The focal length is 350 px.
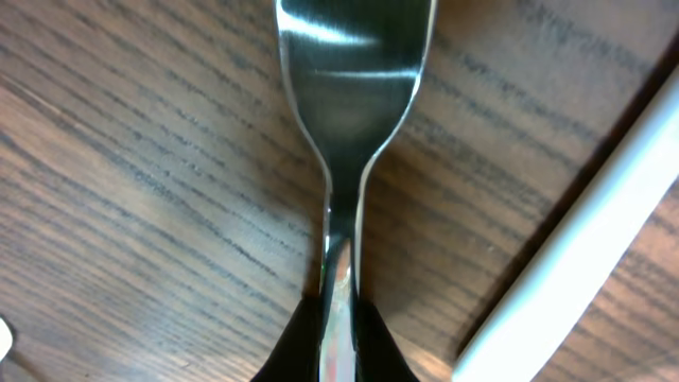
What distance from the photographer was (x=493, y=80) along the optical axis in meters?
0.063

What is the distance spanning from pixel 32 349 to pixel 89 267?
48mm

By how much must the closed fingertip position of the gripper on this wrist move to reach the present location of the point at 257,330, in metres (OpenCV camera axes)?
(-0.024, 0.007, 0.006)

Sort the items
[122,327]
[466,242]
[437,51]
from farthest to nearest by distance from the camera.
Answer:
[122,327] > [466,242] > [437,51]

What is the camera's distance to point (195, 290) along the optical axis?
0.307 ft

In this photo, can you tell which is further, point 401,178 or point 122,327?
point 122,327

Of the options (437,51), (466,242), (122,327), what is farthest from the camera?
(122,327)

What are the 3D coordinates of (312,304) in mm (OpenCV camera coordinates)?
(-7, 29, 88)

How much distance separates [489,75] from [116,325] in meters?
0.120

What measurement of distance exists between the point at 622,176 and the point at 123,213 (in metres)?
0.108

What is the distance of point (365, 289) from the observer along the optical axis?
0.091 m

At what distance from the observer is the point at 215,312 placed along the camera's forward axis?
0.321 feet

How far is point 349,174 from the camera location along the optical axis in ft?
0.232

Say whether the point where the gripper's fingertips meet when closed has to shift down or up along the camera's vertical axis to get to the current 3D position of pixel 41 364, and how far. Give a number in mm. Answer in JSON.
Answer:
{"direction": "down", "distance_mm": 24}

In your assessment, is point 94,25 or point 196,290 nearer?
point 94,25

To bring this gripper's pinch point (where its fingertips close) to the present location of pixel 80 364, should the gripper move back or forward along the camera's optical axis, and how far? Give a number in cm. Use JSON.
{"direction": "forward", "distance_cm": 1.8}

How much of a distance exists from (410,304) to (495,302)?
0.075 feet

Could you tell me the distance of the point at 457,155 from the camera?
0.071 metres

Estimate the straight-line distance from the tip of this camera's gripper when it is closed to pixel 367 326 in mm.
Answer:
21

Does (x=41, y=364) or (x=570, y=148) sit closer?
(x=570, y=148)

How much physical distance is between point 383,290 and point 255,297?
0.115 feet

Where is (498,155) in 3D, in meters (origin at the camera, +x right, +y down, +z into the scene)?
(0.032, -0.008, 0.071)

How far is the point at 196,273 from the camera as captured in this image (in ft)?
0.297

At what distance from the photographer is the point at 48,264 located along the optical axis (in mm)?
91

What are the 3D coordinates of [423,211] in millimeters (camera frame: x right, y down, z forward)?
(19, 4, 78)

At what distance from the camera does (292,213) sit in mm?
80

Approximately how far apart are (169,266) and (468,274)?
77 mm
